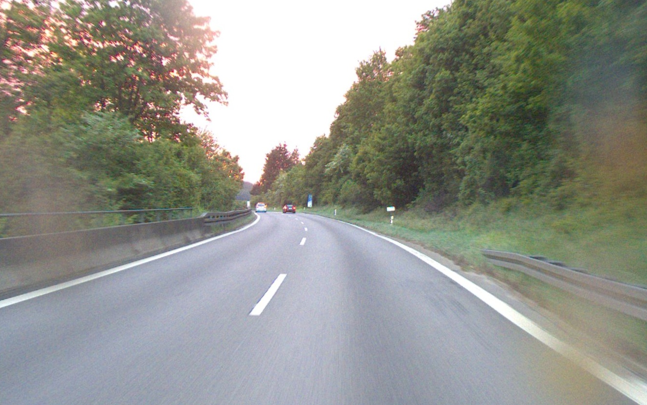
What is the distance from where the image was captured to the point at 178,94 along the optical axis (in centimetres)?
4653

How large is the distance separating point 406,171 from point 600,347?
62217mm

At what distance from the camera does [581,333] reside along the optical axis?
965 centimetres

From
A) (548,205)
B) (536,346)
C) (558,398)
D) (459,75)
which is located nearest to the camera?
(558,398)

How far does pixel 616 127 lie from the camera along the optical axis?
89.8 feet

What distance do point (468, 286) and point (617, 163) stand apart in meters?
12.1

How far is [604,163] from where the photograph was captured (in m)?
27.3

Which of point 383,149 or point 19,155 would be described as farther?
point 383,149

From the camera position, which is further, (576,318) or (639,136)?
(639,136)

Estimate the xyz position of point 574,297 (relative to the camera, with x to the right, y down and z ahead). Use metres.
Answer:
(3.51, 1.27, 10.80)

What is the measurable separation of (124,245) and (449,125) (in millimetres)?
34948

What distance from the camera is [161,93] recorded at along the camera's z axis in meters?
45.0

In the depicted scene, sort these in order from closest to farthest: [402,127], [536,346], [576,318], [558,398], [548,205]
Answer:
[558,398]
[536,346]
[576,318]
[548,205]
[402,127]

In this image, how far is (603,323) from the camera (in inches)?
360

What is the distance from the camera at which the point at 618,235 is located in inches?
757

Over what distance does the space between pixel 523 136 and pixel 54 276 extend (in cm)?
2500

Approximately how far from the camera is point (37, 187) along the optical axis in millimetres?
35201

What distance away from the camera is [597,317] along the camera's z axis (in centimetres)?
942

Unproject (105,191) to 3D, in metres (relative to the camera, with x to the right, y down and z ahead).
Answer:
(-8.53, -0.42, 31.36)

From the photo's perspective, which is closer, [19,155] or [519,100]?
[519,100]

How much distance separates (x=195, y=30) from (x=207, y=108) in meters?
6.72

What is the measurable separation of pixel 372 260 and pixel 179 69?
2486 centimetres

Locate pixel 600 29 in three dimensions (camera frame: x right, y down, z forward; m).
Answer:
(9.67, -5.74, 26.91)
